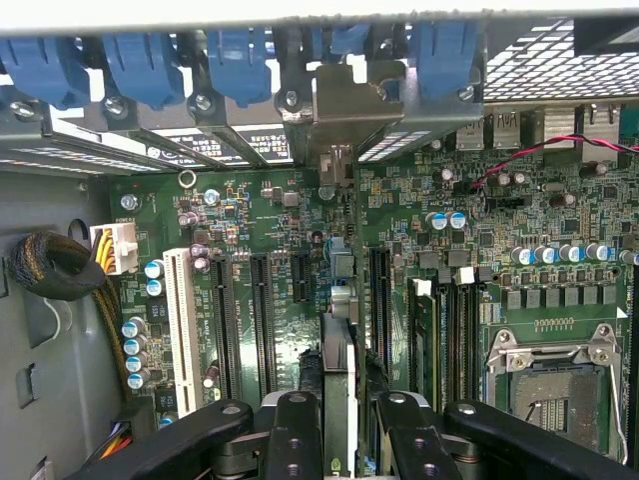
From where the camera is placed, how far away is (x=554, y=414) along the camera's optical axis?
0.710 feet

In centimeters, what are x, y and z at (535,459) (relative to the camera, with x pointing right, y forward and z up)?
(4.5, 8.1, -4.5)

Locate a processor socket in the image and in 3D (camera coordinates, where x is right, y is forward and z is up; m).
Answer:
(549,376), at (0.127, 0.214, -0.072)

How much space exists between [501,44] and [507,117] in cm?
9.8

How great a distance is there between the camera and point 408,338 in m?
0.209

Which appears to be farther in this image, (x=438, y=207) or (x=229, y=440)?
(x=438, y=207)

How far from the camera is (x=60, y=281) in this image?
0.472 ft

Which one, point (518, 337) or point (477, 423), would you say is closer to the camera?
point (477, 423)

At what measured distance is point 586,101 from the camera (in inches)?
6.56

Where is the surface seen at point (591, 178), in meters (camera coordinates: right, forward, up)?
(0.144, 0.205, 0.035)

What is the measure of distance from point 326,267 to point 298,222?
0.028m

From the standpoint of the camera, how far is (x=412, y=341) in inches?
8.23

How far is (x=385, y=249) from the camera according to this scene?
0.201 meters

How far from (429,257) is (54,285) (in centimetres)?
16.6

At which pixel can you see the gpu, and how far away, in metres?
[339, 339], 0.127 metres

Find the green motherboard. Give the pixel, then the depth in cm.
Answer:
(498, 230), 20.6 cm

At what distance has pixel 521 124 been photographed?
0.189 metres

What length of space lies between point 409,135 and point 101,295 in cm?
16.5

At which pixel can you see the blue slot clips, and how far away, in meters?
(235, 59), 0.076 meters

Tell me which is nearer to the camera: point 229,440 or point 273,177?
point 229,440

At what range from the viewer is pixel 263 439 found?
9.1 cm
